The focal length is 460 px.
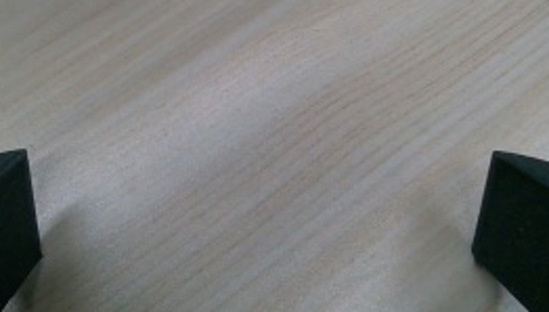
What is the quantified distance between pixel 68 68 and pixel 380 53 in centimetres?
9.8

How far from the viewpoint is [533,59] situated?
15.5cm

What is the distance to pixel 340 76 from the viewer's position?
0.143m

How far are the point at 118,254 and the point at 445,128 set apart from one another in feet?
0.323

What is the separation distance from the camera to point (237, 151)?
128mm

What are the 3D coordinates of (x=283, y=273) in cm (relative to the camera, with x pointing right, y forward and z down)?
(0.2, 11.5, 2.9)

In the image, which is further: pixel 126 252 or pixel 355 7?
pixel 355 7

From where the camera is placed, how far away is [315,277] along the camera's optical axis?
0.380ft

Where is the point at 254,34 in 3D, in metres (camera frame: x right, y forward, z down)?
(-0.007, 0.147, -0.039)

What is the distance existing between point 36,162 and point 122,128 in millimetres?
25

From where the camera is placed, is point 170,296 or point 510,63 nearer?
point 170,296

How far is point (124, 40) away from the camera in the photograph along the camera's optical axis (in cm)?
14.0

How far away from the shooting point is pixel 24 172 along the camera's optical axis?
0.274ft

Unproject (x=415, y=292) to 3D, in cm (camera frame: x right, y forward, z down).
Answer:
(3.4, 11.8, 3.3)

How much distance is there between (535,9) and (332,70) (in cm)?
7.7

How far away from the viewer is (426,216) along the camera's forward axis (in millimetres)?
127

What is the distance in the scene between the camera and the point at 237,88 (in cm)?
13.7

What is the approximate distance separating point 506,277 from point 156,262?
0.076m

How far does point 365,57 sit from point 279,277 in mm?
75

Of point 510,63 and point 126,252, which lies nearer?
point 126,252

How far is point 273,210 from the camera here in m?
0.122
